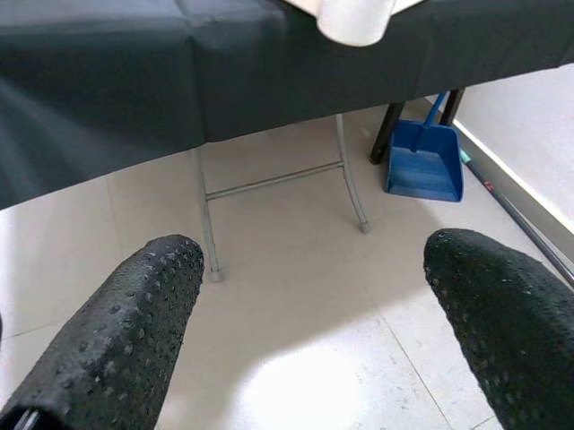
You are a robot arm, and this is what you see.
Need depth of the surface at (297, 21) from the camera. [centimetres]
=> 31.3 centimetres
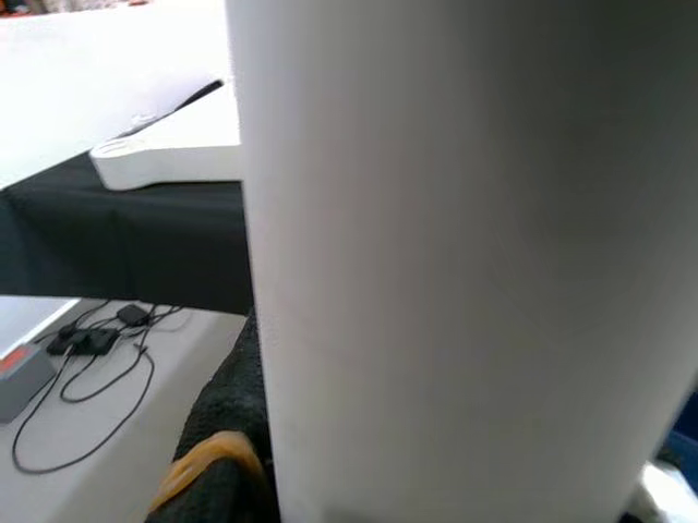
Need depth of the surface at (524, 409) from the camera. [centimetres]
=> 5.7 centimetres
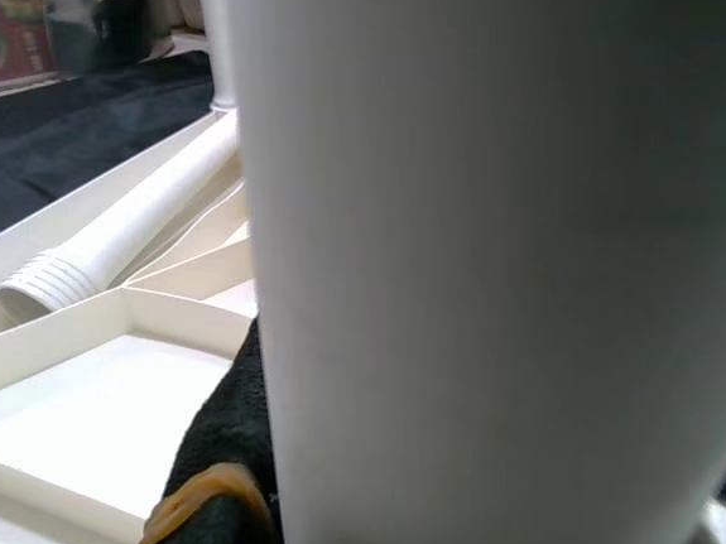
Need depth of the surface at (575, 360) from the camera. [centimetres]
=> 5.5 centimetres
